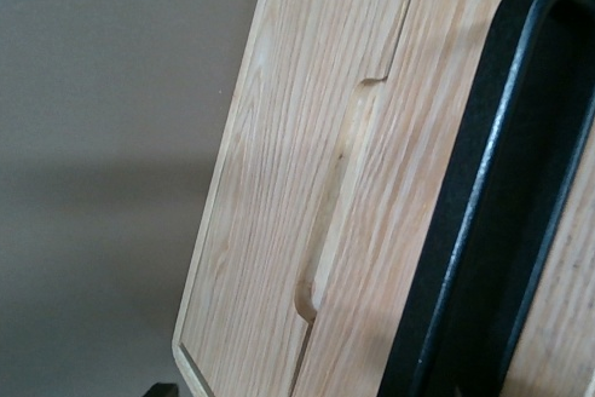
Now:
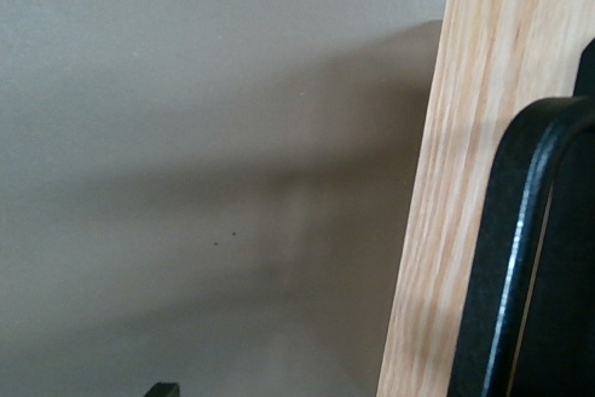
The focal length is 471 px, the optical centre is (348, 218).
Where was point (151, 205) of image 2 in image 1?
out of view
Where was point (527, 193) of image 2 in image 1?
moved
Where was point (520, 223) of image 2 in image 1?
moved
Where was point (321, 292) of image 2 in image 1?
[93, 207]
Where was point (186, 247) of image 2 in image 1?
out of view
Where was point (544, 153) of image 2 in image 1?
moved
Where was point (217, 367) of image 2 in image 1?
out of view
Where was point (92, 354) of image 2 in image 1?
out of view
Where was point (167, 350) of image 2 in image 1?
out of view
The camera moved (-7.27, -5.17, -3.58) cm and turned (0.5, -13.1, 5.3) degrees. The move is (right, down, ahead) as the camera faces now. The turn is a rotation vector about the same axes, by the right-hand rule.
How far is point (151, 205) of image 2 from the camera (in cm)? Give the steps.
Match in image 1: out of view, so can't triangulate
Estimated depth ≈ 30.3 cm
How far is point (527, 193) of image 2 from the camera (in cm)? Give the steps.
Match in image 1: it moved, so can't triangulate
Estimated depth ≈ 10.5 cm
